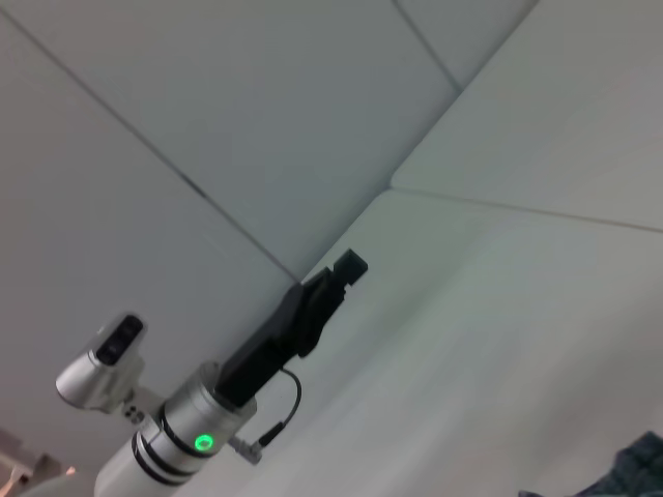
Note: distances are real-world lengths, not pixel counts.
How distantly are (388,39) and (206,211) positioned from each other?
354mm

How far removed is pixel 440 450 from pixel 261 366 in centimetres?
16.8

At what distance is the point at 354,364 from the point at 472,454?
203 mm

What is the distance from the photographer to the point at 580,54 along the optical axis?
803mm

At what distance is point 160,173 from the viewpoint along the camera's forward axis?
2.598ft

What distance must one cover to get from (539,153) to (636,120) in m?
0.11

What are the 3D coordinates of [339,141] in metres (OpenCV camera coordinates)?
(0.002, -0.156, 0.894)

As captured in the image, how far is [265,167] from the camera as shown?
2.800ft

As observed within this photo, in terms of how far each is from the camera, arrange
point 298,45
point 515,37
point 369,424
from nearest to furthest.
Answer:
point 369,424, point 298,45, point 515,37

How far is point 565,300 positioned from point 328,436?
0.865 ft

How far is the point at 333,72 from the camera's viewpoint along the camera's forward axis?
34.04 inches

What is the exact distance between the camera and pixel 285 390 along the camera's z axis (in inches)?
28.93

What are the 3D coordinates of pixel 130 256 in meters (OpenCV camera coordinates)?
(-0.264, 0.008, 0.800)

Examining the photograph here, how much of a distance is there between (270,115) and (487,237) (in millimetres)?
342

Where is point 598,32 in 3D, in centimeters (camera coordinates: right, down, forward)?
(33.3, -27.9, 81.0)

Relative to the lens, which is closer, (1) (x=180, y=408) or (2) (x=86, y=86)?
(1) (x=180, y=408)

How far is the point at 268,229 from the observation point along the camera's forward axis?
878 millimetres

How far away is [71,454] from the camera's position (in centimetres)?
83.3

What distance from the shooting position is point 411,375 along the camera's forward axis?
609 mm

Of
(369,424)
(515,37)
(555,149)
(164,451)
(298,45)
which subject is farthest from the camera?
(515,37)

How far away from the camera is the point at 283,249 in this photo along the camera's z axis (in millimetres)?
896

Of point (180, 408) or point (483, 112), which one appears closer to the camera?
point (180, 408)

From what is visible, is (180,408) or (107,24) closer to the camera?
(180,408)
